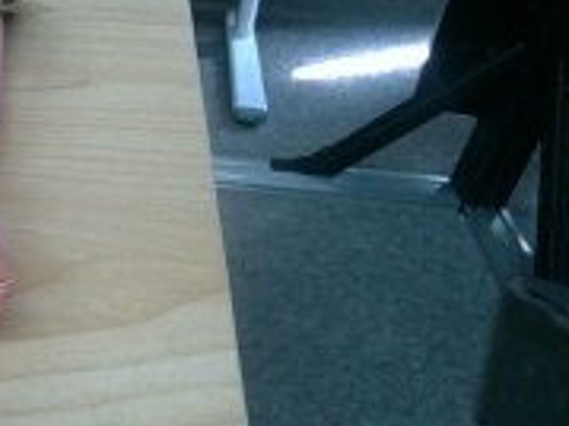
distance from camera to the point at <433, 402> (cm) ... 97.7
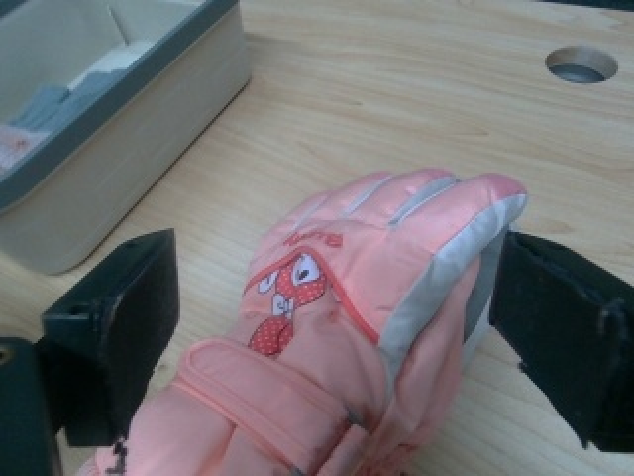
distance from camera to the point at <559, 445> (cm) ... 20.0
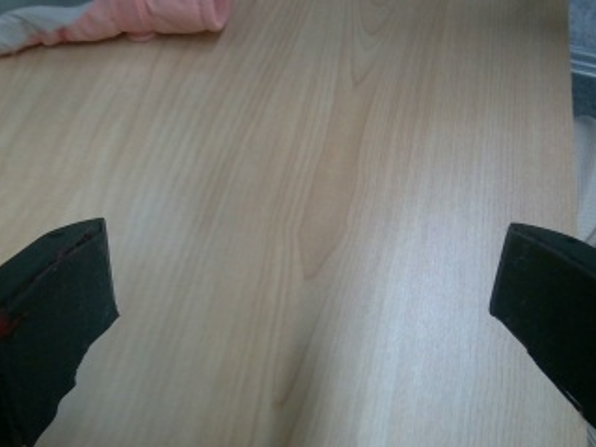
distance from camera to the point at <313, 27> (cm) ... 27.2
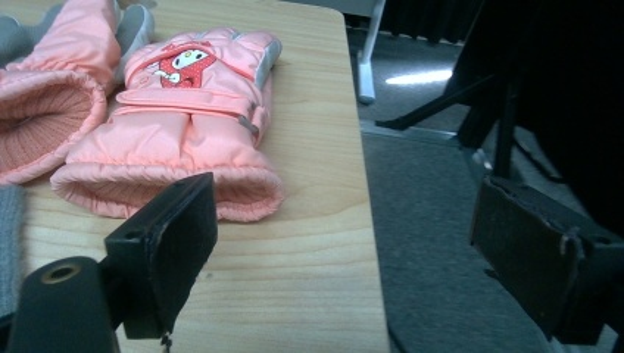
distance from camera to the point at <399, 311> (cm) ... 77.5
